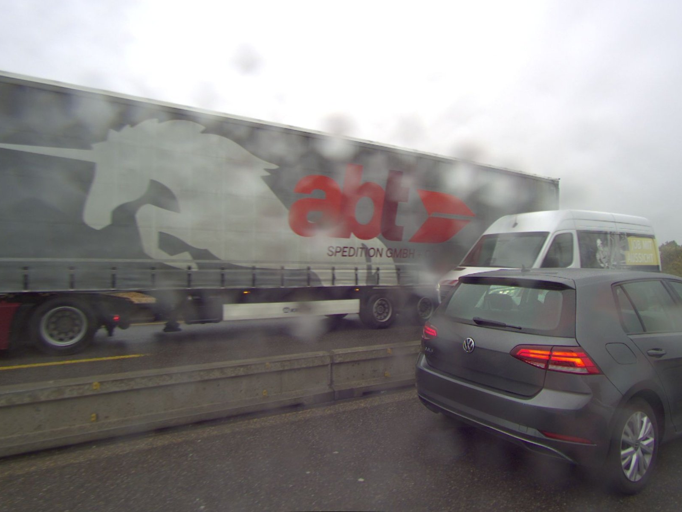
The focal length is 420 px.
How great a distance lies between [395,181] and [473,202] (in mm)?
2568

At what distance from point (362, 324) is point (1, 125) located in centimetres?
710

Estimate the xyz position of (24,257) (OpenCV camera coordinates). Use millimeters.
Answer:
(-4731, 21, 6244)

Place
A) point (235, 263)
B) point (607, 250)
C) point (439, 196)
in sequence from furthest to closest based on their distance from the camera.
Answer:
1. point (439, 196)
2. point (607, 250)
3. point (235, 263)

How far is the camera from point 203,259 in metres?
7.57

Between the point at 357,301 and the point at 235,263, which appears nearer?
the point at 235,263

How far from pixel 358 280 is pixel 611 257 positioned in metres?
5.41

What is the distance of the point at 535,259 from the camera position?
8.39m

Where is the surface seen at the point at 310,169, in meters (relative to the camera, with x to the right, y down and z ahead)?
(-0.64, -1.70, 8.60)

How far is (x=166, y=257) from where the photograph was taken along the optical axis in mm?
7264

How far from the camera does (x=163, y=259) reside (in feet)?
23.8

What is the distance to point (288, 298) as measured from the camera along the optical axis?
11.1m

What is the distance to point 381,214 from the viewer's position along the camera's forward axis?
380 inches

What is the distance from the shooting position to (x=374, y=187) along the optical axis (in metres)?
9.52

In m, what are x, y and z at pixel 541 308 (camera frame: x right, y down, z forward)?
(1.26, 0.32, 2.64)

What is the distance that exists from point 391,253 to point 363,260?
760 millimetres

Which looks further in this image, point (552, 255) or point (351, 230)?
point (351, 230)

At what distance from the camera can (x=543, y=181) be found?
1261 centimetres

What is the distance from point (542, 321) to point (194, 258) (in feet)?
20.6

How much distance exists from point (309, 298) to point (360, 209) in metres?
3.16

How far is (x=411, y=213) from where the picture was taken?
9.92 metres

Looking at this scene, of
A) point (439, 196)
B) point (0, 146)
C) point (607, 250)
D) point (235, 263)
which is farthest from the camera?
point (439, 196)

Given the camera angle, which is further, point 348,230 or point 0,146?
point 348,230
